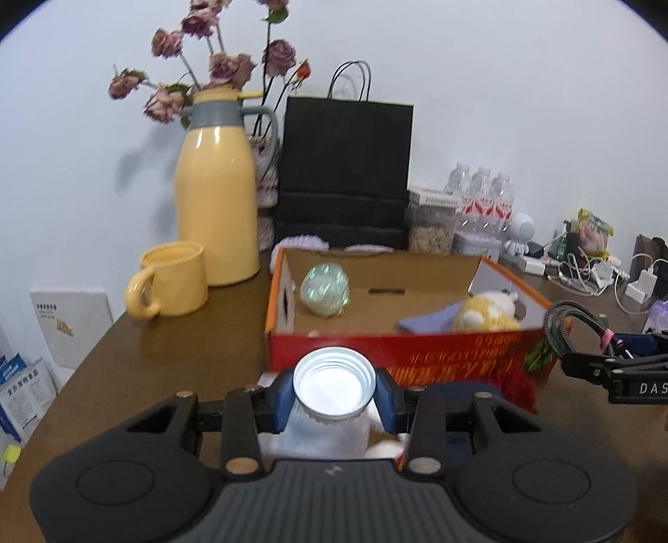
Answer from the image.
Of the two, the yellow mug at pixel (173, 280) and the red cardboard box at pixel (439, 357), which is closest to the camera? The red cardboard box
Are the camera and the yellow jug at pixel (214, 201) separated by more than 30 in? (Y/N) N
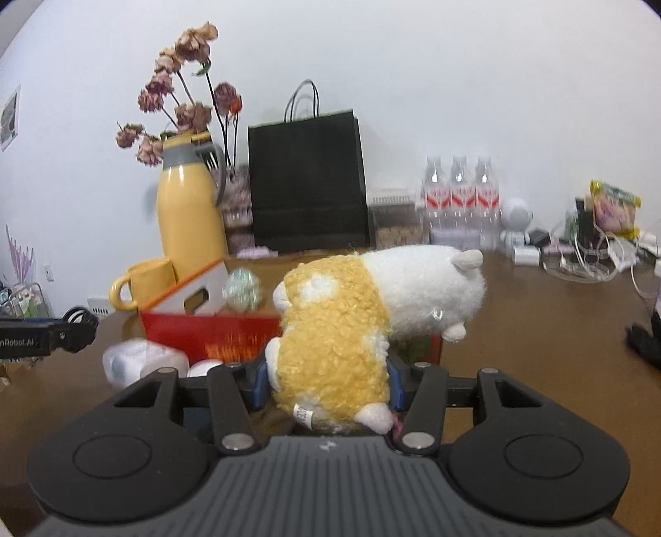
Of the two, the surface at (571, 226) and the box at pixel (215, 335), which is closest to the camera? The box at pixel (215, 335)
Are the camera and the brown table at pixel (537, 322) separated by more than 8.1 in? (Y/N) Y
